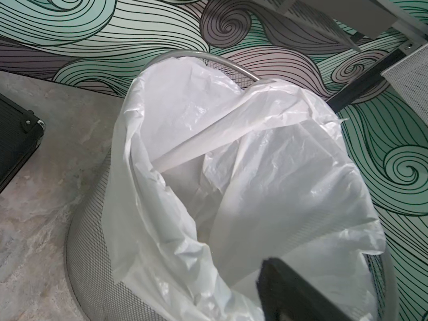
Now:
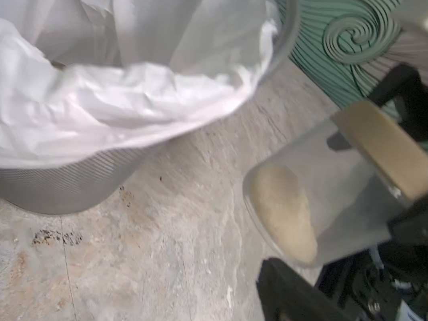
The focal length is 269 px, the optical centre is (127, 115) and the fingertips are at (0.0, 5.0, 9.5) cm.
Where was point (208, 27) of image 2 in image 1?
[306, 270]
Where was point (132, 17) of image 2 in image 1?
[237, 206]
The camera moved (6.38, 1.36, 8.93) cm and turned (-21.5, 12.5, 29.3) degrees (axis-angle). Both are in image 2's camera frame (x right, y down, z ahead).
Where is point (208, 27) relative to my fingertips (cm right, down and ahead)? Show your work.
Same point in image 1: (306, 270)
Lens distortion: small, but non-square pixels can throw off triangulation
Depth ≈ 21.7 cm
Right of the camera ≈ 6.6 cm
Down from the camera ≈ -6.6 cm
From the fingertips = (right, down, depth) - fingertips = (6.6, -6.6, 21.7) - (0.0, 5.0, 9.5) = (6.6, -11.6, 12.2) cm
Would the fingertips close on that exact spot? no
